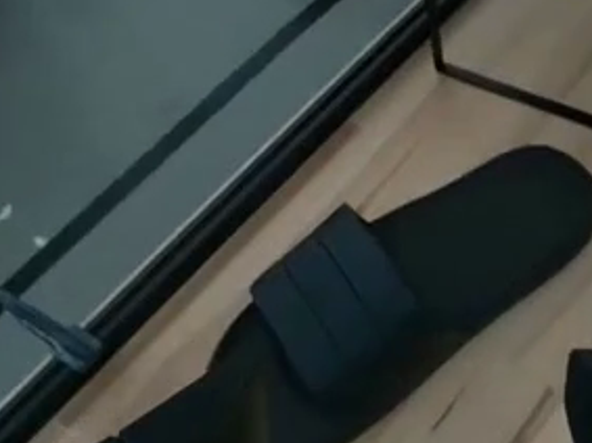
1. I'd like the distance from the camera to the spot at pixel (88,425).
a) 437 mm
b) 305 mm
a) 437 mm
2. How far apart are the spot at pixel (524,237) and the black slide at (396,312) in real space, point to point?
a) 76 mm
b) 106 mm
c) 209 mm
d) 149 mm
b) 106 mm
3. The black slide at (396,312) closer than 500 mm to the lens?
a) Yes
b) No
a) Yes
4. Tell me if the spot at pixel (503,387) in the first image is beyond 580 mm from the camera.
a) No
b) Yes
a) No
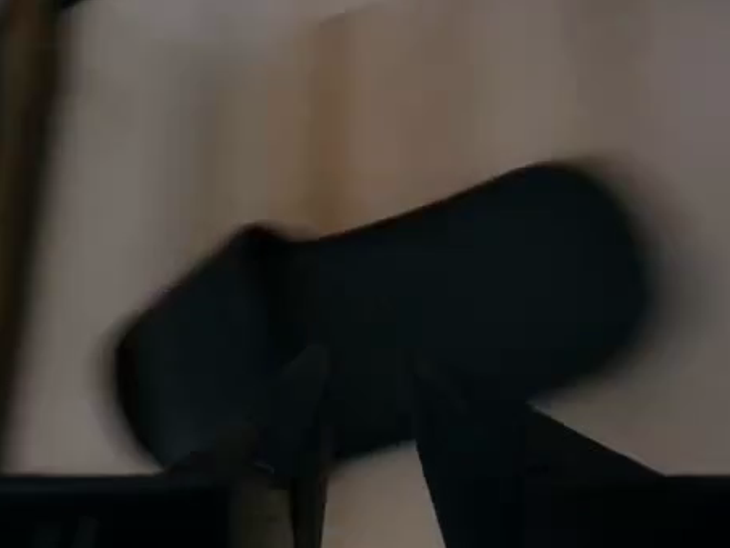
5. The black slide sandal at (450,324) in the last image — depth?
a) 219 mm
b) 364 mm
a) 219 mm
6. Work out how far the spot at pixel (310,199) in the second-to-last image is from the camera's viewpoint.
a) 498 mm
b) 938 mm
a) 498 mm
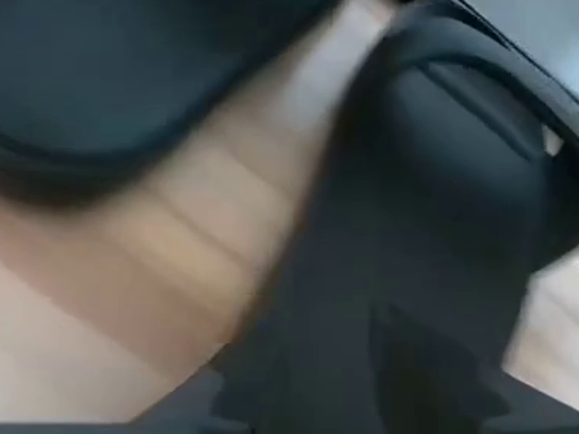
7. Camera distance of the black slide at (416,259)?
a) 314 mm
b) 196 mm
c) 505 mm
b) 196 mm
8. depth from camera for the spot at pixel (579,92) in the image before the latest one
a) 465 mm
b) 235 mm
b) 235 mm
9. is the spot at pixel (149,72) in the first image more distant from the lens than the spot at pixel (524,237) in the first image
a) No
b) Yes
b) Yes
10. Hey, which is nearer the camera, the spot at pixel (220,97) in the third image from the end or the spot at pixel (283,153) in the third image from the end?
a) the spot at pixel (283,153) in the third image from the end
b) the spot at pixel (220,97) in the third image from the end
a) the spot at pixel (283,153) in the third image from the end
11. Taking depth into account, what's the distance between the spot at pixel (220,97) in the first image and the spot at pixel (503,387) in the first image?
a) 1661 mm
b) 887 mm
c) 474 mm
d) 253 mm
a) 1661 mm
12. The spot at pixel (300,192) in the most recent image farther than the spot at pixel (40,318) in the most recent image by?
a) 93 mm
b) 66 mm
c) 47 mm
b) 66 mm
